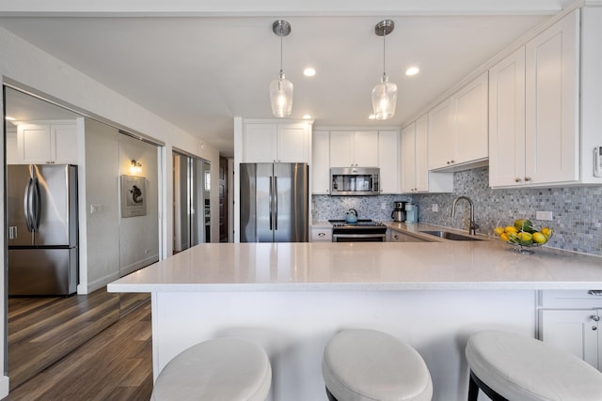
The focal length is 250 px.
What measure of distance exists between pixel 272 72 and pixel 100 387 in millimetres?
2661

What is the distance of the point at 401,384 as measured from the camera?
2.56ft

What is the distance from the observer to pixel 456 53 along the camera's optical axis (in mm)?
1951

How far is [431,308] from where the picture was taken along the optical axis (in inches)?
48.1

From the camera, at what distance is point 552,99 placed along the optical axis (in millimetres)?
1521

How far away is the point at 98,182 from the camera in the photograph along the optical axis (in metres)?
2.55

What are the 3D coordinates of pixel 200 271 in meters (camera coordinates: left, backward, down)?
(0.46, -1.15, 0.33)

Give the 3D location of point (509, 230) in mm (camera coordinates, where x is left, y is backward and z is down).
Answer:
(-1299, -1571, 188)

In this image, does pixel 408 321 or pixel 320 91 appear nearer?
pixel 408 321

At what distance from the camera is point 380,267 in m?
1.22

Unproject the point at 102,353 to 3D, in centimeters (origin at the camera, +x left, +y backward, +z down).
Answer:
(159, -202, 123)

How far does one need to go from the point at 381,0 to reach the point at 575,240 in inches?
77.9

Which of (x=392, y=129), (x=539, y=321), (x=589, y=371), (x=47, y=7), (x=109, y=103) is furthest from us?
(x=392, y=129)

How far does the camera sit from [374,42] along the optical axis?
1801mm

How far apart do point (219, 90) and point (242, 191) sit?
4.25ft

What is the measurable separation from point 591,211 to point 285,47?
2.30m

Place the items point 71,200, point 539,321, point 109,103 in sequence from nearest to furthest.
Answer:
point 539,321 → point 71,200 → point 109,103

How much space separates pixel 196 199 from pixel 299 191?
8.53 feet

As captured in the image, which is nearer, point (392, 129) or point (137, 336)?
point (137, 336)

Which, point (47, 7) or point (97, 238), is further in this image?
point (97, 238)

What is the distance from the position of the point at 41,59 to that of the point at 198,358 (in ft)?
8.18

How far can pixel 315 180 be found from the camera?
386 cm

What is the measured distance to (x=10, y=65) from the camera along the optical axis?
5.55 ft
